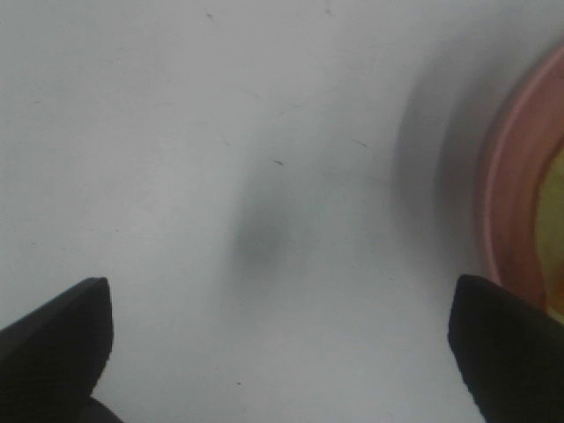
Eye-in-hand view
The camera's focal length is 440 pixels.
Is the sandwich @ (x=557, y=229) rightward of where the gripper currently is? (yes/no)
Yes

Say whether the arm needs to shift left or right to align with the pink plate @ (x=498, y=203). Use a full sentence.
Relative to the gripper, the pink plate @ (x=498, y=203) is on the right.

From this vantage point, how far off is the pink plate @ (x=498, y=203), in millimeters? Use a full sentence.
From the viewpoint of this photo, the pink plate @ (x=498, y=203) is 224mm away.

